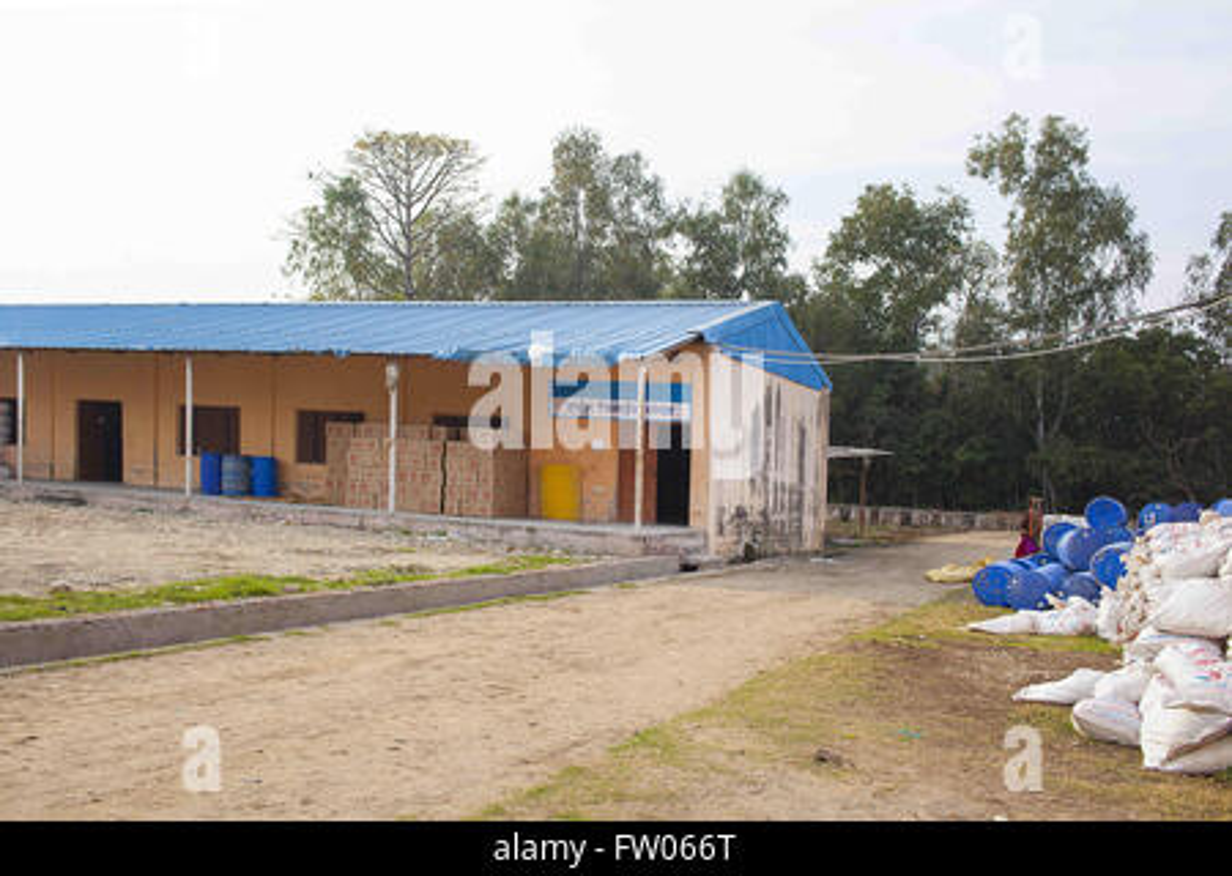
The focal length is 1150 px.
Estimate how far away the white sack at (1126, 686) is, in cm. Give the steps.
Edges: (1094, 686), (1147, 686)
True size ≈ 33.7 cm
Size in pixels = 1147 − 1094 = 53 px
Depth = focal length × true size ÷ size in pixels = 1150 × 33.7 ÷ 53 = 731.2 cm
